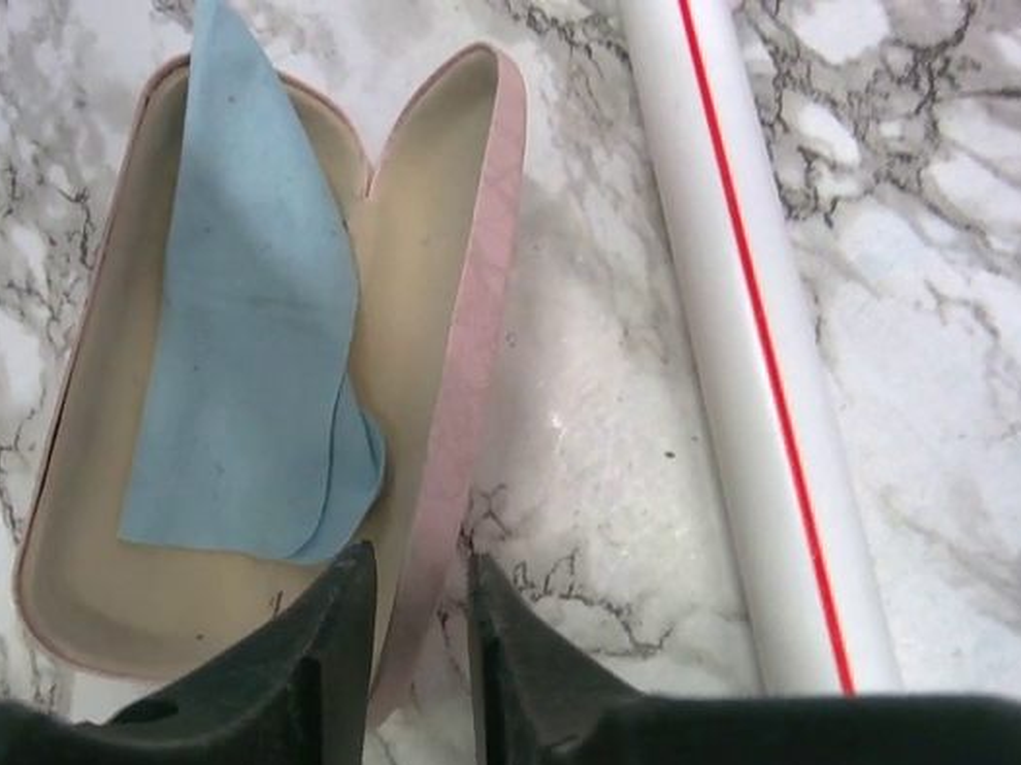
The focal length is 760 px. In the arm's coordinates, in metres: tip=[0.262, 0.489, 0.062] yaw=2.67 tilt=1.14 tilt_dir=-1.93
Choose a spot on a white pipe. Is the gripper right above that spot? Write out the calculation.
White pipe: at (802, 552)
Going straight down, the gripper lands at: (418, 571)
Error right in the image ≈ 0.073 m
Error up in the image ≈ 0.002 m
Image right, in the arm's axes = (cos(yaw), sin(yaw)) = (cos(2.67), sin(2.67)) = (-0.891, 0.454)
Image up, in the arm's axes = (-sin(yaw), cos(yaw)) = (-0.454, -0.891)
Move = error right * image right + error up * image up = 0.073 * (-0.891, 0.454) + 0.002 * (-0.454, -0.891) = (-0.066, 0.031) m
Target = tip + move = (0.262, 0.489) + (-0.066, 0.031) = (0.196, 0.520) m
Length of the move = sqrt((-0.066)^2 + 0.031^2) = 0.073 m
Lined up (within 0.02 m)? 0.073 >= 0.02, so no
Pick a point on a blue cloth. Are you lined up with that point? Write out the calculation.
Blue cloth: at (259, 461)
Going straight down, the gripper lands at: (418, 571)
Error right in the image ≈ -0.050 m
Error up in the image ≈ 0.034 m
Image right, in the arm's axes = (cos(yaw), sin(yaw)) = (cos(2.67), sin(2.67)) = (-0.891, 0.454)
Image up, in the arm's axes = (-sin(yaw), cos(yaw)) = (-0.454, -0.891)
Move = error right * image right + error up * image up = -0.050 * (-0.891, 0.454) + 0.034 * (-0.454, -0.891) = (0.029, -0.053) m
Target = tip + move = (0.262, 0.489) + (0.029, -0.053) = (0.291, 0.436) m
Length of the move = sqrt(0.029^2 + (-0.053)^2) = 0.060 m
Lined up (within 0.02 m)? 0.060 >= 0.02, so no
